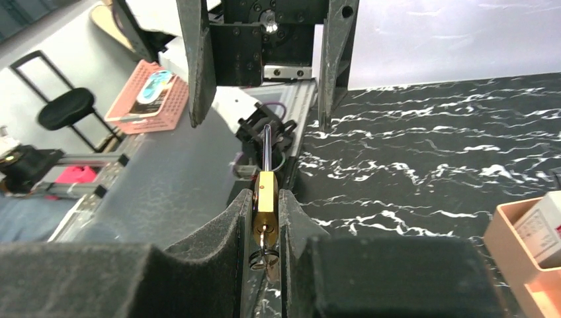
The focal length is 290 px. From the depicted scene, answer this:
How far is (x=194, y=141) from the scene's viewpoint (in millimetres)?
786

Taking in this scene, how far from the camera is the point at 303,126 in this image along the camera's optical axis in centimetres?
69.0

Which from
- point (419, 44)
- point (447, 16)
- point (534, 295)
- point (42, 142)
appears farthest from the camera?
point (42, 142)

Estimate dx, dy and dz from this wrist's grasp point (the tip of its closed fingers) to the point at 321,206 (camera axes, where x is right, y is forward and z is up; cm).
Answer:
(8.3, 38.6, -6.5)

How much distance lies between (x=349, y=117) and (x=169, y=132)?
0.53 meters

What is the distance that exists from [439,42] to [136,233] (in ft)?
2.62

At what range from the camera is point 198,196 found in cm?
64.4

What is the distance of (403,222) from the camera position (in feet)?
1.54

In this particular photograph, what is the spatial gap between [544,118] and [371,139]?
30.5cm

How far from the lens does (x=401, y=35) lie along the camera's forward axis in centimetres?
64.9

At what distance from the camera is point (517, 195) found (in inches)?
17.50

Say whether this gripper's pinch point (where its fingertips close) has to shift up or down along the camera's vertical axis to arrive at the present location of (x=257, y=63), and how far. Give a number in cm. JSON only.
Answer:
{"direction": "up", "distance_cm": 9.6}

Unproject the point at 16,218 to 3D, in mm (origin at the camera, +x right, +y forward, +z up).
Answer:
(-757, 811, -161)

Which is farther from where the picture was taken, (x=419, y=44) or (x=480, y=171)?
(x=419, y=44)

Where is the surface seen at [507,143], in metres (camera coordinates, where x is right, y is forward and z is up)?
(0.406, 0.507, 0.033)

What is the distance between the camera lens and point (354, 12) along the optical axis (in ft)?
0.61

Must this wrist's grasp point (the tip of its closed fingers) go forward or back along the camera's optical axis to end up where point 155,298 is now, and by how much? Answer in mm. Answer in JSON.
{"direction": "back", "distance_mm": 113}

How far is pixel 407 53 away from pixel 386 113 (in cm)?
16.5

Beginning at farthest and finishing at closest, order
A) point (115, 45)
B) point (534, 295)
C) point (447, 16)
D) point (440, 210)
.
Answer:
point (115, 45), point (447, 16), point (440, 210), point (534, 295)

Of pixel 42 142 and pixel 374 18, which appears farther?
pixel 42 142

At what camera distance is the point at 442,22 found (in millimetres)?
607

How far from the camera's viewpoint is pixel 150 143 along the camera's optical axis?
2.767 feet

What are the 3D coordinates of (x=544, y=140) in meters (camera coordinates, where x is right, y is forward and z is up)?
(0.456, 0.491, 0.037)

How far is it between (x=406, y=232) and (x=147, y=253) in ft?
1.60

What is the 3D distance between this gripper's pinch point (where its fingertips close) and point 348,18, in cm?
12.9

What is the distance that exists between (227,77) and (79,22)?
2.50 m
